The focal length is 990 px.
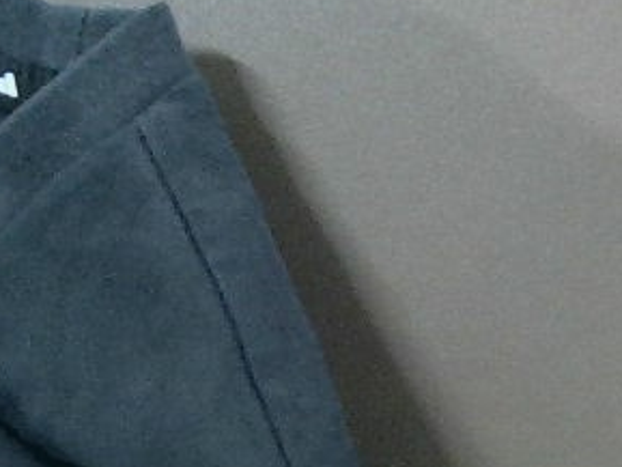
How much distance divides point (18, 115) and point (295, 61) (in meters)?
0.058

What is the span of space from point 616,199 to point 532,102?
0.024m

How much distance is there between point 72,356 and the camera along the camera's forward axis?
0.201 m

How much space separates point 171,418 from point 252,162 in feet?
0.180

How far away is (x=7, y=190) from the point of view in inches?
8.13

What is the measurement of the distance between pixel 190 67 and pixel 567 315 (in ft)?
0.289

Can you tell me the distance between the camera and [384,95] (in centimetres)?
19.9

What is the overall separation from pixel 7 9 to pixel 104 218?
2.02 inches

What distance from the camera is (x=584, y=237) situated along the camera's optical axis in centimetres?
19.2

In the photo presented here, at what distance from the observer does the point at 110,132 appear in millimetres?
201

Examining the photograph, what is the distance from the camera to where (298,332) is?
187mm

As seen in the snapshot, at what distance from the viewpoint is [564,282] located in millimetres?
193

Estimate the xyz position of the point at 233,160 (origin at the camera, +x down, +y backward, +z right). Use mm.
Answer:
(-14, -195, -15)

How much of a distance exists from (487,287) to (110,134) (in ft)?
0.266

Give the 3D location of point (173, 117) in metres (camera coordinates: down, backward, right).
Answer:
(-0.023, -0.198, -0.027)

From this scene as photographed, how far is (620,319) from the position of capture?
7.53 inches

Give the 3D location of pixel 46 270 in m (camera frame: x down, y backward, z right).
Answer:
(0.008, -0.205, -0.055)

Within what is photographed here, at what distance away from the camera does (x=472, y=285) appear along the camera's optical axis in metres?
0.197
